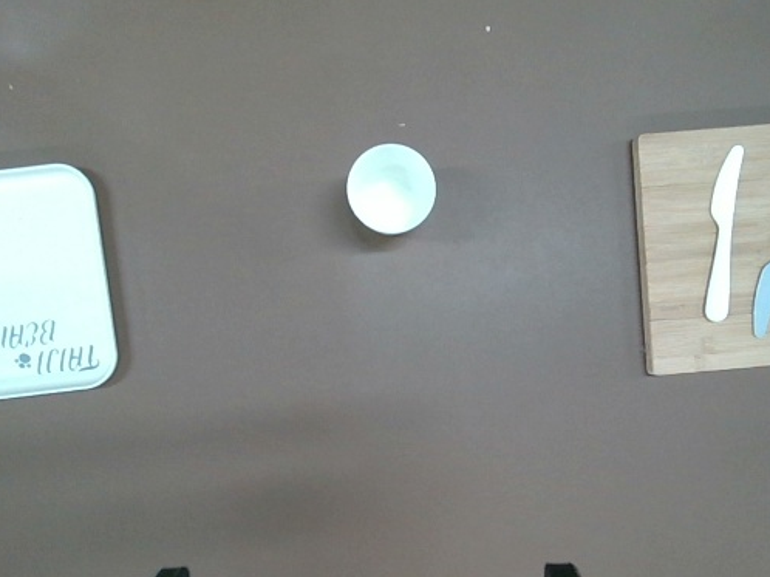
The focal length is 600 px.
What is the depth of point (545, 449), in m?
0.612
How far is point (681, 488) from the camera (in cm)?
61.8
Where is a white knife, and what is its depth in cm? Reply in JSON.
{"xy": [724, 192], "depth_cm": 59.0}
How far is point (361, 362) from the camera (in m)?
0.603
